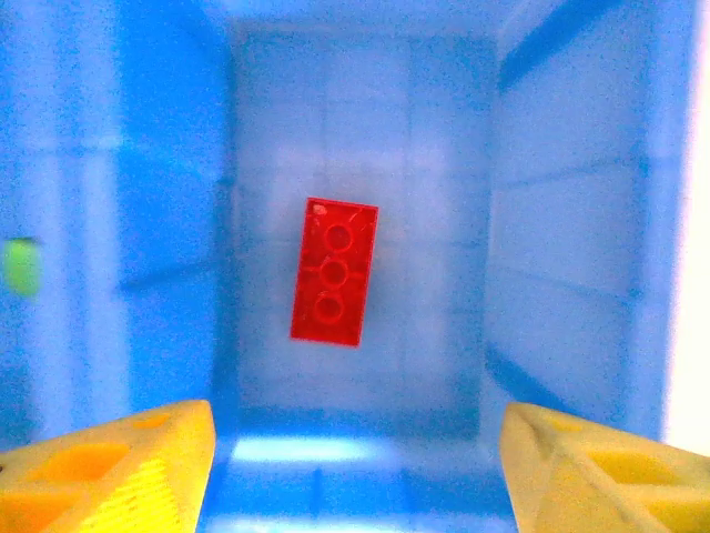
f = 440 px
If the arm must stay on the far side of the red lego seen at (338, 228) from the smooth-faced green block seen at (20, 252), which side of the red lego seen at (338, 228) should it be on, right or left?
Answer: Right.
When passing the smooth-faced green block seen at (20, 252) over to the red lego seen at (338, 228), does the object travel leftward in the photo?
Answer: No.
